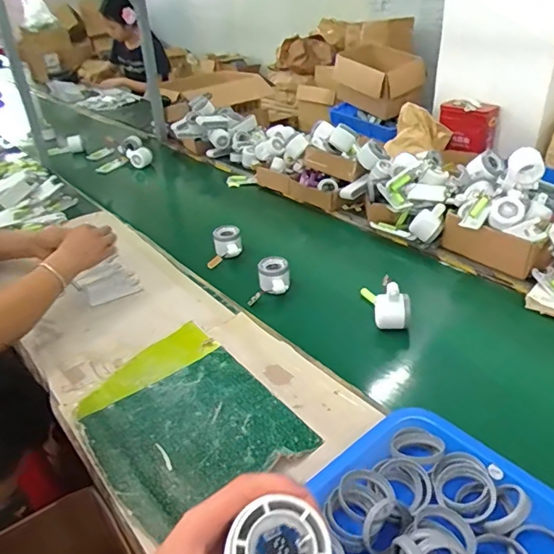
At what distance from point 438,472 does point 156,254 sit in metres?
0.75

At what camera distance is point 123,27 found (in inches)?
89.65

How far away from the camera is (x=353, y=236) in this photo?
1.28 metres

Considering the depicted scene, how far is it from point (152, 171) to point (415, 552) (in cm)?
159.7

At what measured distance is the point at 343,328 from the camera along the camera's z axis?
4.173 feet

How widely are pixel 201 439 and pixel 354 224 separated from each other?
0.69m

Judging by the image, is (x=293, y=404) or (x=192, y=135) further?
(x=192, y=135)

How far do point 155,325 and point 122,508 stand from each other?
356 mm

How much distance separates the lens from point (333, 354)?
1.29 meters

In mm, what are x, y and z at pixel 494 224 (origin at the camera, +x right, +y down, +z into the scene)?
(410, -99, 934)

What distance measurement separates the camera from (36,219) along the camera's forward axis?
4.128ft

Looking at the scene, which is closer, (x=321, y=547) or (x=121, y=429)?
(x=321, y=547)

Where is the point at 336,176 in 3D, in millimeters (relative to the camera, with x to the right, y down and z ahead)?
(160, -268, 1320)

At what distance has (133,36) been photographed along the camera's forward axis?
7.713ft

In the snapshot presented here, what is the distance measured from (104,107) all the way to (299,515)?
253.5 cm

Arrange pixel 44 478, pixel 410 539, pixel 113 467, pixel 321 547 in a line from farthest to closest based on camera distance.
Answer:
pixel 44 478 → pixel 113 467 → pixel 410 539 → pixel 321 547

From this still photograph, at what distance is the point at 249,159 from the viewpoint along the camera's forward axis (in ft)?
4.90

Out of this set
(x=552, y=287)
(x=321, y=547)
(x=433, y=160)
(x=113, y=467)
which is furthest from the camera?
(x=433, y=160)

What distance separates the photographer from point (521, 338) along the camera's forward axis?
3.000 feet

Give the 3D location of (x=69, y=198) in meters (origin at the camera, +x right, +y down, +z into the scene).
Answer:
(-0.569, -0.215, 1.353)

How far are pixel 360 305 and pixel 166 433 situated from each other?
27.76 inches

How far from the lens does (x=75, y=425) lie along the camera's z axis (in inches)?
26.94

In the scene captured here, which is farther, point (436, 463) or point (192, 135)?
point (192, 135)
